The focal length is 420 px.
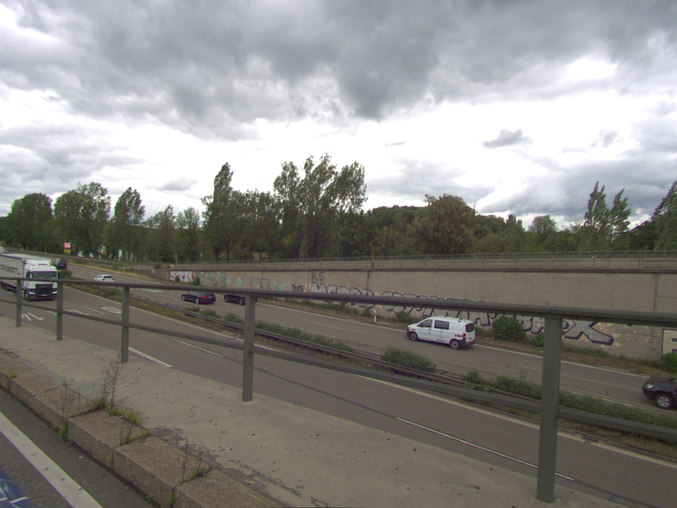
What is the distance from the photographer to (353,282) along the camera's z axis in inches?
1660

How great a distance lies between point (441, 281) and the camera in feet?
119

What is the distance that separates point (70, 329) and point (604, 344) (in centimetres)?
3703

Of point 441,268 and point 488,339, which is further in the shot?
point 441,268

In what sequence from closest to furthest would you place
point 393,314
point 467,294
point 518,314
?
point 518,314 < point 467,294 < point 393,314

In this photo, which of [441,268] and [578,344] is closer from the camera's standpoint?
[578,344]

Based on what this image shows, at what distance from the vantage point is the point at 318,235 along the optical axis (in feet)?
234

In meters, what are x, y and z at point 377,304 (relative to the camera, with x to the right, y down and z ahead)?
(3.65, 4.66, 40.46)

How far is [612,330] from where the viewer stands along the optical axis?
28.7m

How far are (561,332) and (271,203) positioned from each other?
48594mm

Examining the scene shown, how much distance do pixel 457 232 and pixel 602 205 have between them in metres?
13.0

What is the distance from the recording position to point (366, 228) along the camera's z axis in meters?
54.5

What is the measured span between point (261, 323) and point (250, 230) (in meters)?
41.5

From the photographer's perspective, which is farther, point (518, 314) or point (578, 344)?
point (518, 314)

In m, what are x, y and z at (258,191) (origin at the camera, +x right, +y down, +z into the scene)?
(-12.93, -9.72, 67.14)

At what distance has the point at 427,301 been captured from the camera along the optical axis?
37.2 meters

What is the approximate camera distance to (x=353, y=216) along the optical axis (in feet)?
184

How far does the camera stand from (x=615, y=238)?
43.5m

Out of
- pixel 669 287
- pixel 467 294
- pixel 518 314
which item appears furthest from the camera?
pixel 467 294

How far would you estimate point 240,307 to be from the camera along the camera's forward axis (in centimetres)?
4432

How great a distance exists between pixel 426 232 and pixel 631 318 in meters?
21.1

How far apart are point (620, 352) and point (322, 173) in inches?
1725

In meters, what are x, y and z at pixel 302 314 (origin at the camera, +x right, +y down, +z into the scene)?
(-3.60, 5.85, 41.75)
